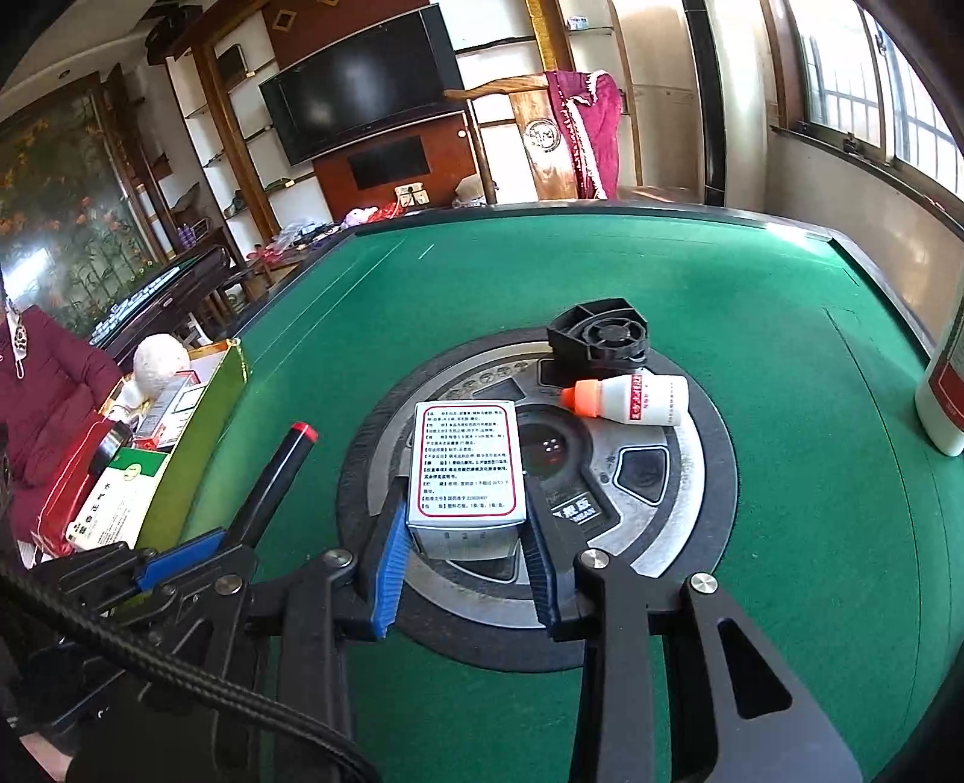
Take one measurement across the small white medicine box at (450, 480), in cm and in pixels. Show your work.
Actual size ≈ 3.4 cm
Opposite edges: (409, 480), (523, 480)
Apparent size = 523 - 409 = 114 px
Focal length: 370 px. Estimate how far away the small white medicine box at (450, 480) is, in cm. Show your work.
Distance = focal length · actual size / apparent size = 370 · 3.4 / 114 = 11.0 cm
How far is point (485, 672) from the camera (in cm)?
12.3
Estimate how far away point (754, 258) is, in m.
0.29
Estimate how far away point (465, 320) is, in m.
0.31
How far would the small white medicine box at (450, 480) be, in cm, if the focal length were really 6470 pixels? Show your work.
Distance = focal length · actual size / apparent size = 6470 · 3.4 / 114 = 193.0 cm
